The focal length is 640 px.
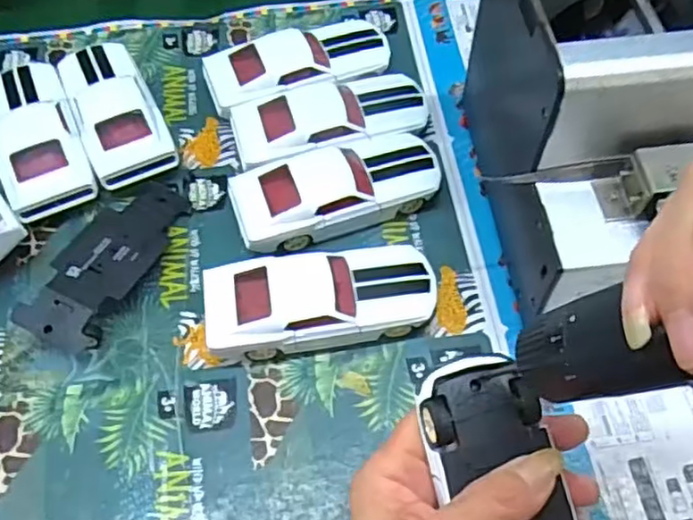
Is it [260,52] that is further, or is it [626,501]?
[260,52]

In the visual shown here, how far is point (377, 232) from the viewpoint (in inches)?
16.04

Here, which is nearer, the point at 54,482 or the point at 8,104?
the point at 54,482

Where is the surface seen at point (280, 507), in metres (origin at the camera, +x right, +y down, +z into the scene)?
(-0.033, 0.126, 0.326)

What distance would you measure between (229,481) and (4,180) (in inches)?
9.18

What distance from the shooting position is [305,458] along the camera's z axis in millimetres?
338

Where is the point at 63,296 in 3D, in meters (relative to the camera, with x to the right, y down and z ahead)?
(-0.159, 0.020, 0.360)

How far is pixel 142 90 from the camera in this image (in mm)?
431

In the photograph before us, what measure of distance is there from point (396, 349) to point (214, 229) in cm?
14.2

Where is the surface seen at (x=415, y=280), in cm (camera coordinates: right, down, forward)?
(4.0, 1.2, 36.7)

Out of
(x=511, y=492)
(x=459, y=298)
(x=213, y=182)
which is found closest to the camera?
(x=511, y=492)

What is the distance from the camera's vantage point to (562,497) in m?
0.27

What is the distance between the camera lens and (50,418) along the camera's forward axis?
0.35m

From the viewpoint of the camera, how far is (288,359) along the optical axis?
36.7 cm

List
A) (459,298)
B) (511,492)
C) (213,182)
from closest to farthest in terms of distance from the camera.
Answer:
(511,492)
(459,298)
(213,182)

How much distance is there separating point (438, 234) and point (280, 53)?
0.17 metres

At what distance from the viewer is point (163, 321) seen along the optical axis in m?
0.38

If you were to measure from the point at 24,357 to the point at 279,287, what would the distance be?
15.6cm

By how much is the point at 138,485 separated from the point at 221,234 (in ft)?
0.52

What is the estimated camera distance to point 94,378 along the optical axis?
36.3cm

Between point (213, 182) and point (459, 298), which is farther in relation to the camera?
point (213, 182)

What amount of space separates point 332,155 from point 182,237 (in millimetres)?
108

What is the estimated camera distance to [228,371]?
36.4cm
